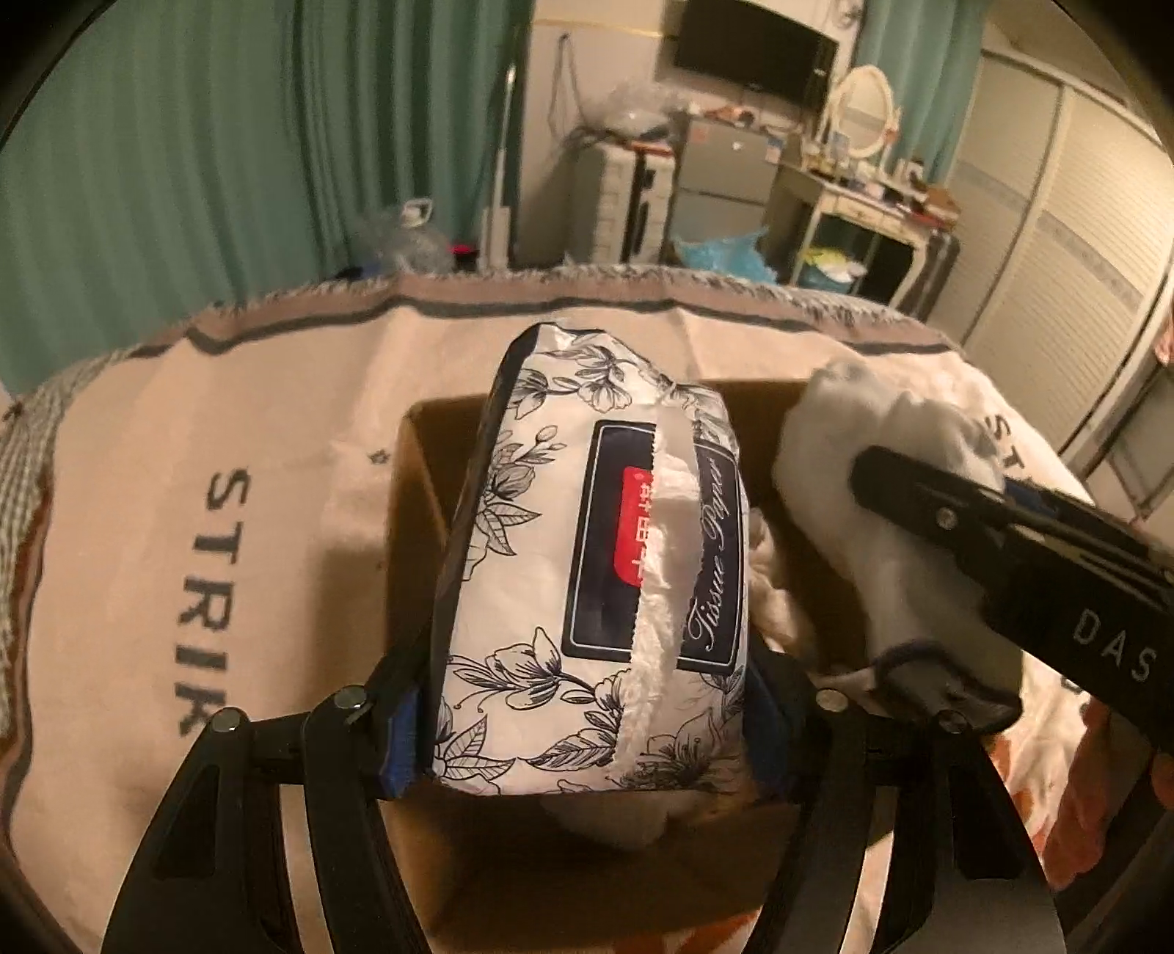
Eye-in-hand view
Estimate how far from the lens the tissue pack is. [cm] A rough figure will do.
8
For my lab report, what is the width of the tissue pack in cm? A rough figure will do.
6
